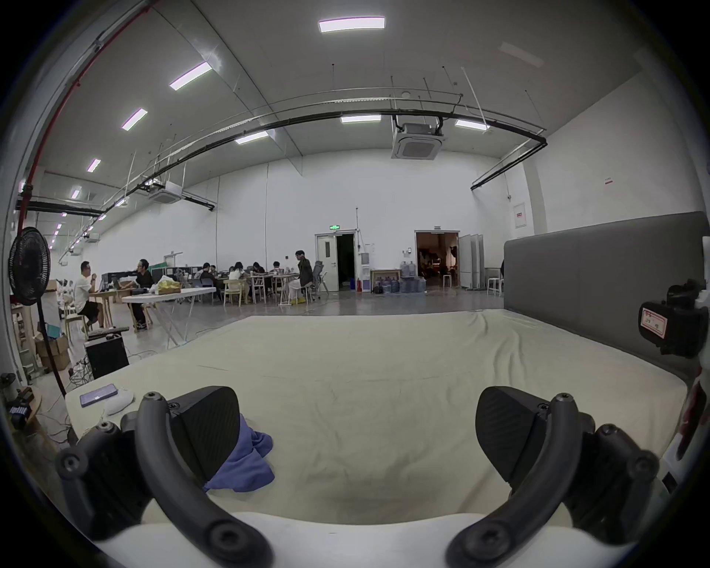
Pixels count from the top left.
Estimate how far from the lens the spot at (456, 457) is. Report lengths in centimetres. Roughly 26.0 cm
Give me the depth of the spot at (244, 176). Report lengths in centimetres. Roughly 710.3 cm
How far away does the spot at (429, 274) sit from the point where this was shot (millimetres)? Roughly 7730 mm
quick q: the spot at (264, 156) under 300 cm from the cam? No
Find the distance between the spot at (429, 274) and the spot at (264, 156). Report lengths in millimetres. Roughly 7771 mm
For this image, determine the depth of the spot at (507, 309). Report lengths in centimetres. Roughly 128.9 cm
